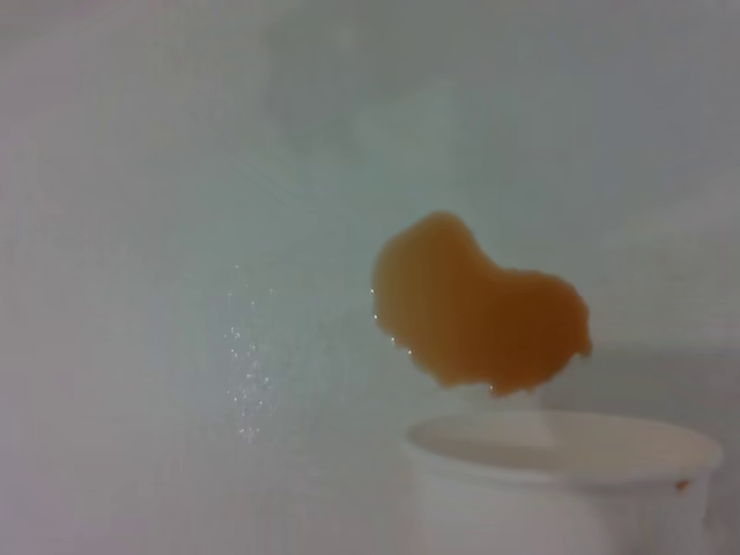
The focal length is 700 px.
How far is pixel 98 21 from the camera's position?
23.0 cm

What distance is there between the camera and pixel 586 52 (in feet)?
0.76

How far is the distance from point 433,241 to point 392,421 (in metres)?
0.06

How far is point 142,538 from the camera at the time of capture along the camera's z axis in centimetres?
20.9

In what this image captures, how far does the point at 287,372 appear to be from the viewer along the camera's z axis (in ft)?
0.71

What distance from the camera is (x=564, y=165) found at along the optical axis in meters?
0.23

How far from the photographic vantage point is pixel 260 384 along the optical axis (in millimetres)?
215

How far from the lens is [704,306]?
8.73 inches

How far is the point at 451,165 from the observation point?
0.23 meters

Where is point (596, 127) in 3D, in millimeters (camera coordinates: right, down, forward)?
(71, -49, 229)

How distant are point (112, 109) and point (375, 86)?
85 millimetres

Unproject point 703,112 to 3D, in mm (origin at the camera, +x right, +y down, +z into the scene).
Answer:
(106, -54, 231)

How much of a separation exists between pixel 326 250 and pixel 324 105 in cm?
4.8

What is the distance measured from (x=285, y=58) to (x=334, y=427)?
0.393 ft

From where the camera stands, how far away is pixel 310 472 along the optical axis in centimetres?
21.3

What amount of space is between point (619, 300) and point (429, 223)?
64 millimetres

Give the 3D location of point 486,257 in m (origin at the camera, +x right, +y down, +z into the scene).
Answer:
(0.034, -0.007, 0.220)
